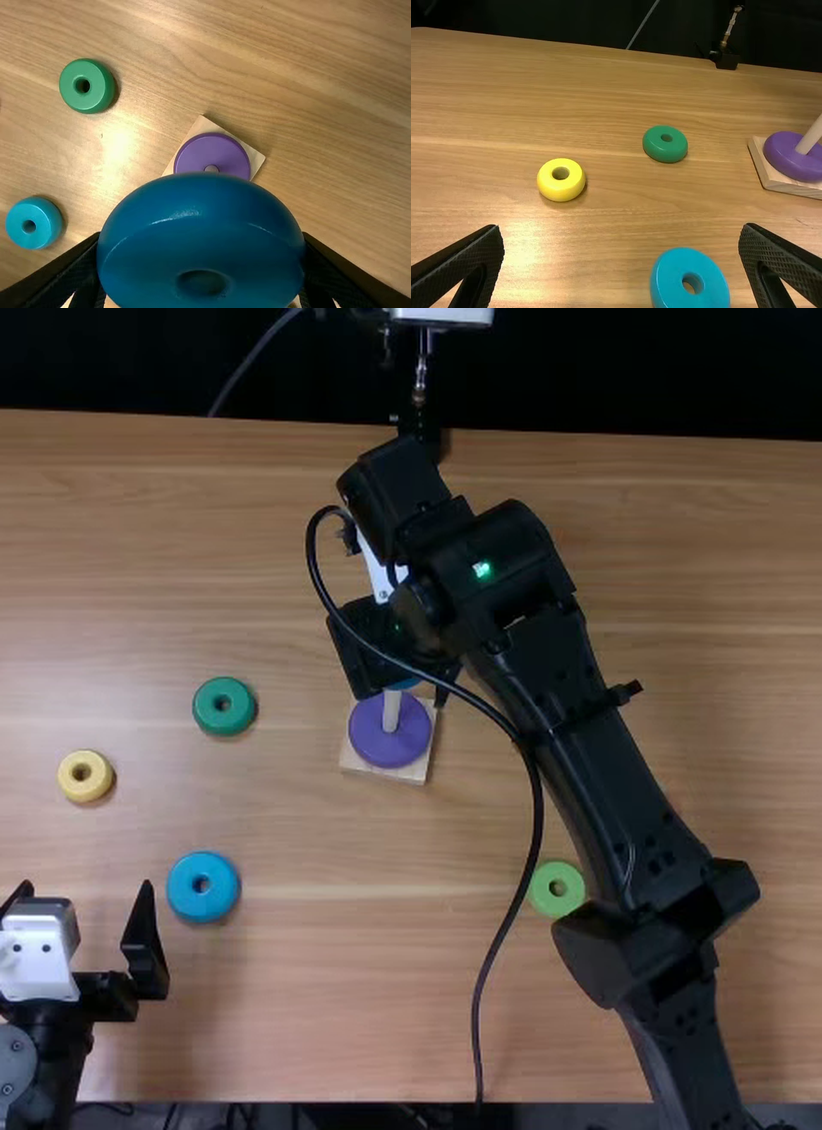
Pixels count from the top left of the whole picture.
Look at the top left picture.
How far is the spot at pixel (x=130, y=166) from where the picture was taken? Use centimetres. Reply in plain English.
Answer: Measured from the camera, the spot at pixel (x=130, y=166) is 29.0 centimetres away.
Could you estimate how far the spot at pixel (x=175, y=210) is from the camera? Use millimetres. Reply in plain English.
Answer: The distance between the lens and the spot at pixel (x=175, y=210) is 64 millimetres.
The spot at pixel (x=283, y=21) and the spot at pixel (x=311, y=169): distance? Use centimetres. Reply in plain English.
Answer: A string stretched from the spot at pixel (x=283, y=21) to the spot at pixel (x=311, y=169) would measure 16.2 centimetres.
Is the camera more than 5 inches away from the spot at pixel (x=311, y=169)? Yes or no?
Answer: yes
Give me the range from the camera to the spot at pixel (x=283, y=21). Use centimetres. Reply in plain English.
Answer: The range from the camera to the spot at pixel (x=283, y=21) is 25.6 centimetres.
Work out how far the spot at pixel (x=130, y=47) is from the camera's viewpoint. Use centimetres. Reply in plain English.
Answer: The spot at pixel (x=130, y=47) sits 27.0 centimetres from the camera.
